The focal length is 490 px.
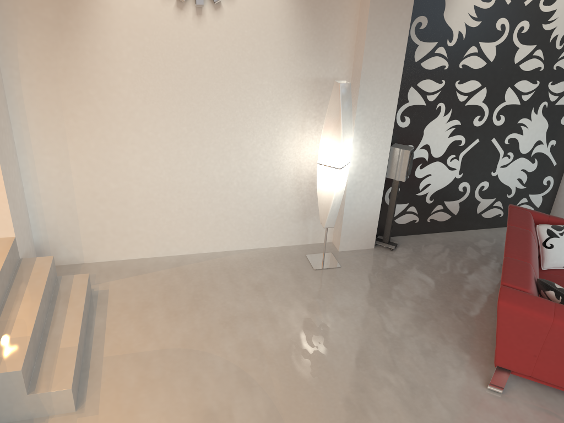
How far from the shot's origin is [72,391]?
9.98ft

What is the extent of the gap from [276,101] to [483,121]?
2.25m

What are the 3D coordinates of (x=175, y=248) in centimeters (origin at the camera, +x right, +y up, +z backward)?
(-105, -37, -481)

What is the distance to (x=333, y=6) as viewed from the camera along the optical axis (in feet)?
13.7

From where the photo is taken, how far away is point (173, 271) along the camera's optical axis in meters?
4.60

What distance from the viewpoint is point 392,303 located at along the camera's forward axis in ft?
14.2

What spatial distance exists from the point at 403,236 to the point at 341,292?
1.39 meters

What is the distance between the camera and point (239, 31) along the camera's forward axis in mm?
4070

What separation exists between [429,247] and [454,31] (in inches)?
86.4

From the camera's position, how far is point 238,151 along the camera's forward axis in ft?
14.9

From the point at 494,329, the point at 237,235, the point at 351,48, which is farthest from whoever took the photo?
the point at 237,235

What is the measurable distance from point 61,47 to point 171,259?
6.88 feet

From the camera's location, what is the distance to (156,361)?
3.55 meters

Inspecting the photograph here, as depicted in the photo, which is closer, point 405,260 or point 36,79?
point 36,79

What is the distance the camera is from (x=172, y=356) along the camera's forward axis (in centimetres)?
360

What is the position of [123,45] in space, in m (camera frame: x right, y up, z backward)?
(-1.26, 1.32, -3.89)

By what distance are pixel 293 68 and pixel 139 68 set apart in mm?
1313

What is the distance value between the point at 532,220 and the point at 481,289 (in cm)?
79

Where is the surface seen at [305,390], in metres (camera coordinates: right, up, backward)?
(0.16, -1.24, -3.37)

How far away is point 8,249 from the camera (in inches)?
144

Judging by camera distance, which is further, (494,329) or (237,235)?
(237,235)

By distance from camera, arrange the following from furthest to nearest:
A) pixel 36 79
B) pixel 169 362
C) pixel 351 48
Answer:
pixel 351 48 > pixel 36 79 > pixel 169 362

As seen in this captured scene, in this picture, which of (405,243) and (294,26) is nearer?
(294,26)
